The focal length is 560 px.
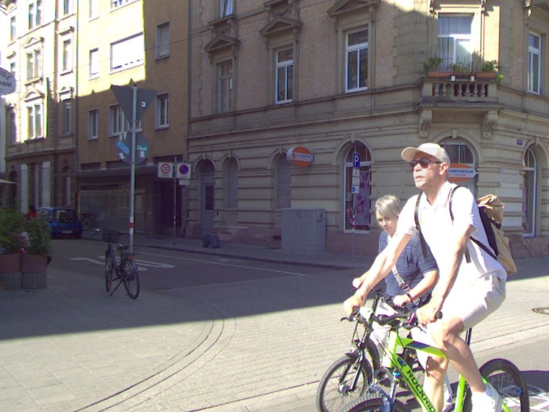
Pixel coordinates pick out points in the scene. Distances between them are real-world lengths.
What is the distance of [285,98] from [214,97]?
414 cm

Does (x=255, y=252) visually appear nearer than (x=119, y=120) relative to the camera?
Yes

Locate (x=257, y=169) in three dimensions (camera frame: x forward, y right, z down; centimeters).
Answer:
(2219, -66, -137)

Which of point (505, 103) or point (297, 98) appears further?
point (297, 98)

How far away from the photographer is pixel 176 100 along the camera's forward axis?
86.0 feet

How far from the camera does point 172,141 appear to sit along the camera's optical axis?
26455mm

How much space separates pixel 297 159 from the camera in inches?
761

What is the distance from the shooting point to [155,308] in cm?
884

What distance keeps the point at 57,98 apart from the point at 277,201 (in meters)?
19.6

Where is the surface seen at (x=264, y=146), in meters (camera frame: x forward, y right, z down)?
(21.91, -0.37, -2.21)

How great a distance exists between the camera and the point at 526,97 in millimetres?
17602

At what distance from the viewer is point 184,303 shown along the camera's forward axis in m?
9.49

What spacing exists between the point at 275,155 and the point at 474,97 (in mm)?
8169

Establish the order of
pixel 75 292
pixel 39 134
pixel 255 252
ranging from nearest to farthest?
pixel 75 292, pixel 255 252, pixel 39 134

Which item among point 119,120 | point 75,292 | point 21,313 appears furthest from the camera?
point 119,120

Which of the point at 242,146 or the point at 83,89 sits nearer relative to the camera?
the point at 242,146

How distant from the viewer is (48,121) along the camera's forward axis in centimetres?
3559

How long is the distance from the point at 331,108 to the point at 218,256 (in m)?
6.27

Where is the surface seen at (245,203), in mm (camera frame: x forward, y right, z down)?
(22695, -1129, -103)

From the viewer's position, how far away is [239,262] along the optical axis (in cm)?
1683

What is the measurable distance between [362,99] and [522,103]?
516 centimetres

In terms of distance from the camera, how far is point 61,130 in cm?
3466

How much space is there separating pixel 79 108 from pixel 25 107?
22.9 feet
